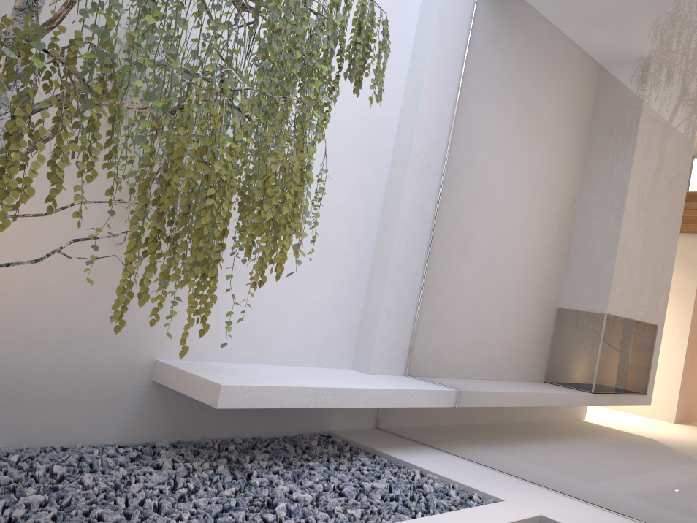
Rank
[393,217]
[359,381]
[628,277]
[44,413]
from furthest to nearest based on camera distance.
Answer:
[393,217] > [359,381] > [44,413] > [628,277]

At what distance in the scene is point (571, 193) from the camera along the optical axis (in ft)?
10.7

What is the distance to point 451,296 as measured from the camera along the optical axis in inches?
152

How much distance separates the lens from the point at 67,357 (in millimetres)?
3169

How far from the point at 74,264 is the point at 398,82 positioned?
83.1 inches

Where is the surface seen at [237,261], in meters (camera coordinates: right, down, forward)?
(-0.57, 0.00, 3.58)

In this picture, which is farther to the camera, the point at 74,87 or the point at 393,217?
the point at 393,217

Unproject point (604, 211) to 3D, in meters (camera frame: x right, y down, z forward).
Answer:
(1.32, -0.28, 3.06)

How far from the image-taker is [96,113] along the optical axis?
72.8 inches

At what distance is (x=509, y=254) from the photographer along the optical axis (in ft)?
11.6

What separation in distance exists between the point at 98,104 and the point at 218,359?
6.27 feet

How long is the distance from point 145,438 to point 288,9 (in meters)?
2.24

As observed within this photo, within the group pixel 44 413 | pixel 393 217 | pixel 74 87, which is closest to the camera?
pixel 74 87

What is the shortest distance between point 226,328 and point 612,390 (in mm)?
1810

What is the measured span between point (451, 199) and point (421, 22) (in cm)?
118

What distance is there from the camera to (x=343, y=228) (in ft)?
13.0

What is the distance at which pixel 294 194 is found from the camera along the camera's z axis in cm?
198

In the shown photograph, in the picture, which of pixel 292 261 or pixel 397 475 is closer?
pixel 397 475

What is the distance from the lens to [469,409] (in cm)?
356

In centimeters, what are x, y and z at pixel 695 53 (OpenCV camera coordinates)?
(167, -106, 280)

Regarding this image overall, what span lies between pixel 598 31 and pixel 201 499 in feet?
9.90

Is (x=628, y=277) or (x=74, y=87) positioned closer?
(x=74, y=87)

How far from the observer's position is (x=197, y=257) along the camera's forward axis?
1.87 m
